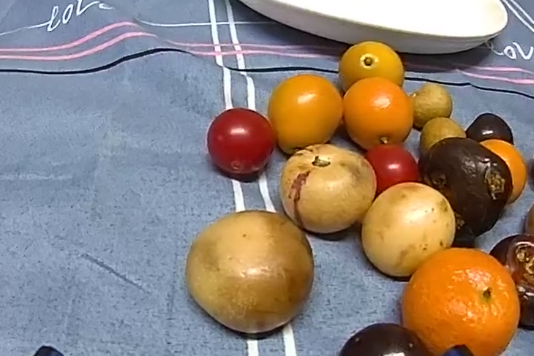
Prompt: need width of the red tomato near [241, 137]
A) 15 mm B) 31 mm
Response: B

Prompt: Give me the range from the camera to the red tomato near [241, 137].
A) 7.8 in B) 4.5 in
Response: A

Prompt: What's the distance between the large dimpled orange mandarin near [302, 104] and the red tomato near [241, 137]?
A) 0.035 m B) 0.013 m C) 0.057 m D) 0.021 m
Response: A

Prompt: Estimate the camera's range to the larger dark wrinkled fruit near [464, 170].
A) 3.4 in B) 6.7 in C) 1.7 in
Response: B

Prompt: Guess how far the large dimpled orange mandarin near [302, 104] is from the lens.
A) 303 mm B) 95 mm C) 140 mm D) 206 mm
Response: D

